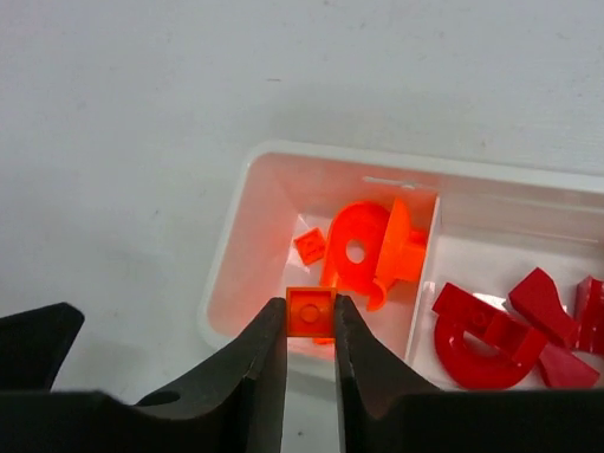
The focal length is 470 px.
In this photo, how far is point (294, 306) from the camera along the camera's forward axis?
0.141 meters

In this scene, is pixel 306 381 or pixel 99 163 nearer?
pixel 306 381

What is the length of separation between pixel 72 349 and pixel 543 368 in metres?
0.264

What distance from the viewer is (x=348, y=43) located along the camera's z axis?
0.990 ft

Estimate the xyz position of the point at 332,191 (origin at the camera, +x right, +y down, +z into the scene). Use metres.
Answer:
(0.015, -0.017, 0.233)

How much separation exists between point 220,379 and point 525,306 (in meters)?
0.164

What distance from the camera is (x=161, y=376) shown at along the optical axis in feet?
0.876

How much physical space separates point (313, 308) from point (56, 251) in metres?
0.244

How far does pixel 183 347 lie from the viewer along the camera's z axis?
0.269 metres

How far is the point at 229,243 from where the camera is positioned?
211 mm

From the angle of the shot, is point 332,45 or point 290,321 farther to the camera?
point 332,45

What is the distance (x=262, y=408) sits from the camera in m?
0.082

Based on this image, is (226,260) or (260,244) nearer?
(226,260)

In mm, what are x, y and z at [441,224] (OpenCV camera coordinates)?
(70, -1, 233)

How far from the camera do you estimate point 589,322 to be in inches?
7.70

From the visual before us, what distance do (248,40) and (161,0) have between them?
3.58 inches

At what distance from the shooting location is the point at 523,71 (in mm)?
261

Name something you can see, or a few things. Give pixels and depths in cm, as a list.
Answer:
- tray (228, 270): 21.3 cm
